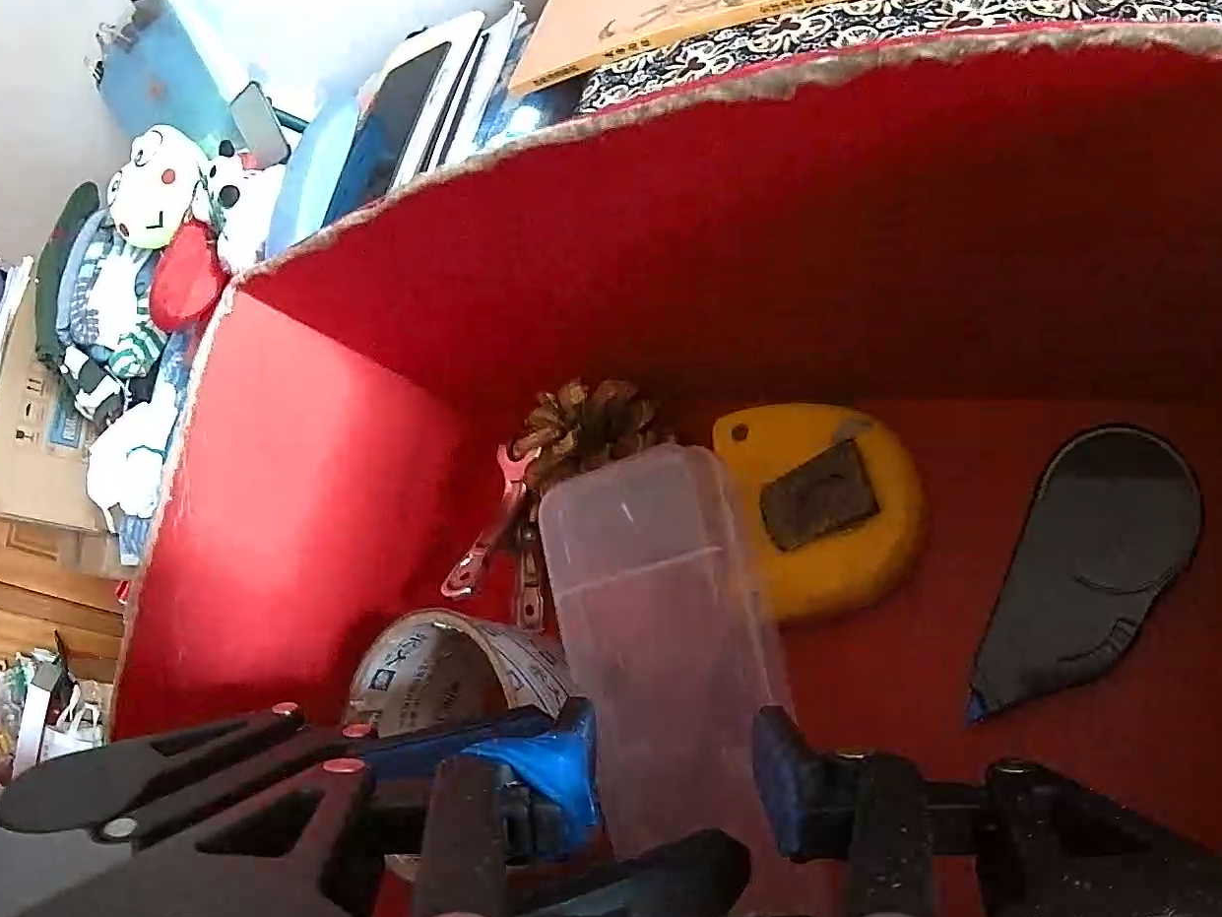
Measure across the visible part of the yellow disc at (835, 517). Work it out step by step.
Physical size ~ 5.8 cm
Edge pixels: (795, 404), (866, 604)
Size in pixels = sqrt((866 - 795)**2 + (604 - 404)**2) = 212 px
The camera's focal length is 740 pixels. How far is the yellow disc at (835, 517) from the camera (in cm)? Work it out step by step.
Distance = focal length * physical size / size in pixels = 740 * 5.8 / 212 = 20.2 cm
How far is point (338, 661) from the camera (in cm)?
24.6
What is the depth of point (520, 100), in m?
0.391
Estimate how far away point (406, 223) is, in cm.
15.9
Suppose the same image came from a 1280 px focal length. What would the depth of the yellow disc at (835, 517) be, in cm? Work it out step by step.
Distance = focal length * physical size / size in pixels = 1280 * 5.8 / 212 = 35.0 cm
